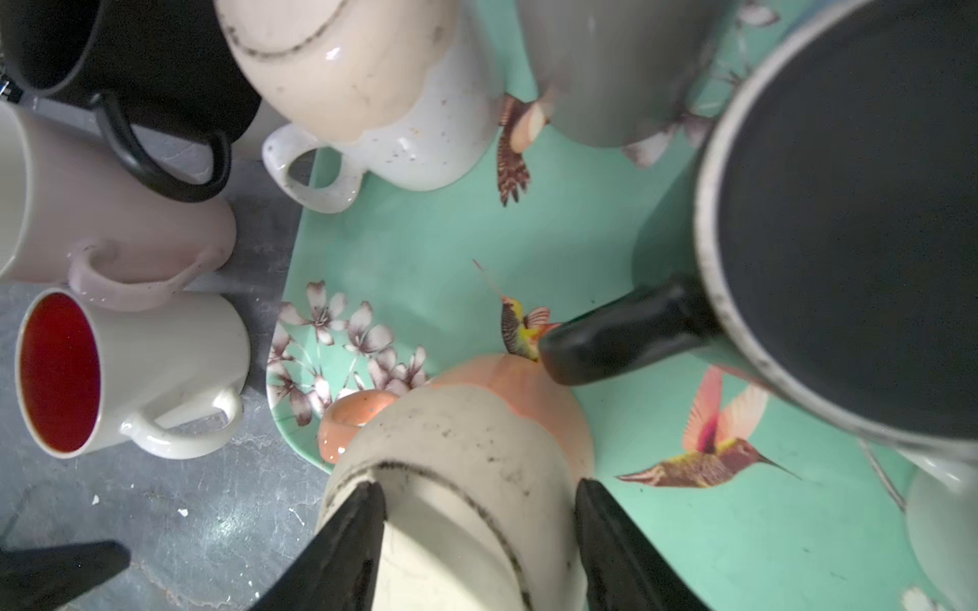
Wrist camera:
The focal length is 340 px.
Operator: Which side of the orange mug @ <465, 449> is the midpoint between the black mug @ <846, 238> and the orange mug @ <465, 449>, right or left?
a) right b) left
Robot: a
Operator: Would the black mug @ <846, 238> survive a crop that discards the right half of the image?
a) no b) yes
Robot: a
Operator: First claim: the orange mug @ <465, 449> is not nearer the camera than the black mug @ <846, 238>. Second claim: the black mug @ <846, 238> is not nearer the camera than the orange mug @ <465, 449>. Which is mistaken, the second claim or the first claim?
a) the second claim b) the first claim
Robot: a
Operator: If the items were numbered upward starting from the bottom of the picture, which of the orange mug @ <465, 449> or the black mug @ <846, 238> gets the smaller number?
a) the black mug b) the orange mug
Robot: b
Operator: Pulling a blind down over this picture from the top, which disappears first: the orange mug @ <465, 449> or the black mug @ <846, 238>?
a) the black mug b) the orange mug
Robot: a
